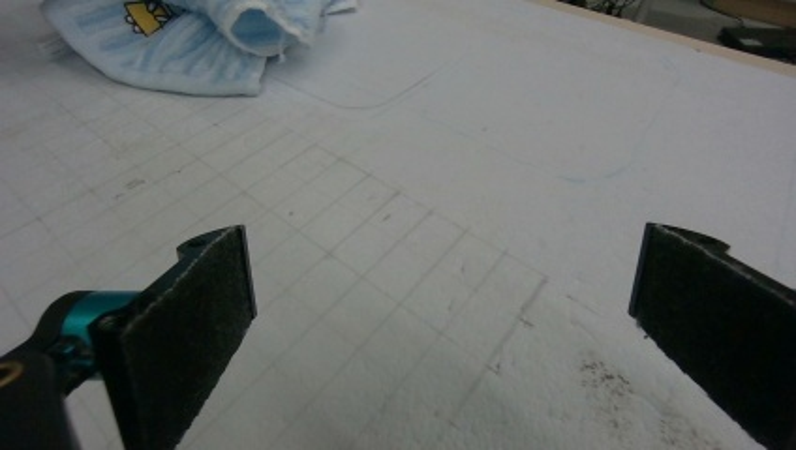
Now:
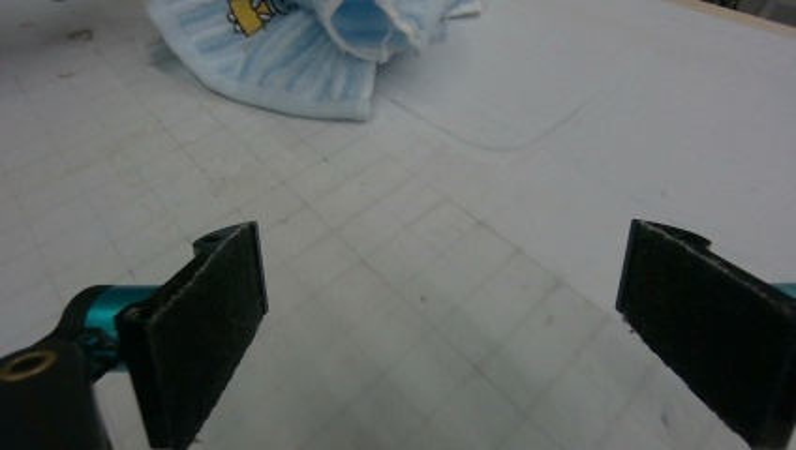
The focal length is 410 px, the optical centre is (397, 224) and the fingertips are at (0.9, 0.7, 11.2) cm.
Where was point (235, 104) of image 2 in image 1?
[135, 89]
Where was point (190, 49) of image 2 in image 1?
[90, 47]
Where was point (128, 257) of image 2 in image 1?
[35, 208]
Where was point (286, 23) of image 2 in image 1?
[180, 21]
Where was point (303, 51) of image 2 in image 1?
[199, 45]
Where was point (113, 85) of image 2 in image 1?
[14, 78]
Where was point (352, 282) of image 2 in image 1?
[233, 207]
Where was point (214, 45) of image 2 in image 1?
[115, 44]
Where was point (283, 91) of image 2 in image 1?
[182, 76]
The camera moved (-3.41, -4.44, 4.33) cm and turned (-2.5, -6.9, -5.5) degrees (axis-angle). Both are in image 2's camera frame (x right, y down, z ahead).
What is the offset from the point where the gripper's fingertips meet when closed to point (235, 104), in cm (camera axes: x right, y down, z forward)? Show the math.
In image 1: (135, 89)
Lens distortion: small
Without the rotation = (135, 89) rotated by (2.5, 6.9, 5.5) degrees = (210, 57)
Shift in y = 57 - 104 = -47 px
Pixels from centre = 57 - 224 = -167 px
Depth = (focal length * move down - pixels from centre * move ahead) / shift = (410 * (-4.44) - (-167) * 4.33) / (-47) = (-1820.4 - (-723.11)) / (-47) = -1097.29 / (-47) = 23.3 cm
Right of the camera = (x - centre x) * depth / focal length = (235 - 397) * 23.3 / 410 = -9.2 cm
Down from the camera = (y - centre y) * depth / focal length = (104 - 224) * 23.3 / 410 = -6.8 cm
Offset = (right, down, depth) - fingertips = (-9.2, -6.8, 23.3) - (0.9, 0.7, 11.2) = (-10.1, -7.5, 12.1) cm
Would closing now pinch that exact spot? no
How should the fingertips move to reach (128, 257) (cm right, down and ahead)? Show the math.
In image 1: (35, 208)
Lens distortion: small
Without the rotation = (35, 208) rotated by (2.5, 6.9, 5.5) degrees = (117, 163)
Shift in y = 163 - 257 = -94 px
Pixels from centre = 163 - 224 = -61 px
Depth = (focal length * move down - pixels from centre * move ahead) / shift = (410 * (-4.44) - (-61) * 4.33) / (-94) = (-1820.4 - (-264.13)) / (-94) = -1556.27 / (-94) = 16.6 cm
Right of the camera = (x - centre x) * depth / focal length = (128 - 397) * 16.6 / 410 = -10.9 cm
Down from the camera = (y - centre y) * depth / focal length = (257 - 224) * 16.6 / 410 = 1.3 cm
Offset = (right, down, depth) - fingertips = (-10.9, 1.3, 16.6) - (0.9, 0.7, 11.2) = (-11.8, 0.6, 5.4) cm
Would closing now pinch that exact spot? no
